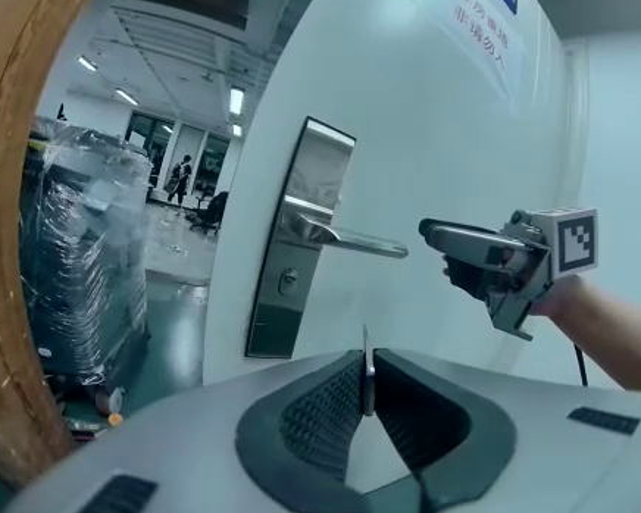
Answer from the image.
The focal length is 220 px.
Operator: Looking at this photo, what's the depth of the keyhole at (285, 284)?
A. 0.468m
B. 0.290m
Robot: B
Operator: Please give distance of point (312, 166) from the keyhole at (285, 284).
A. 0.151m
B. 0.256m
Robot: A
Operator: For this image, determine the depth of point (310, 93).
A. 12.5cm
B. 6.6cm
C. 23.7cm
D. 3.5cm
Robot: C
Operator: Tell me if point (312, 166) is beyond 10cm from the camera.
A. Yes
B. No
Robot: A
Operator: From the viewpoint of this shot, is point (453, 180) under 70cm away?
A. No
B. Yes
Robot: B
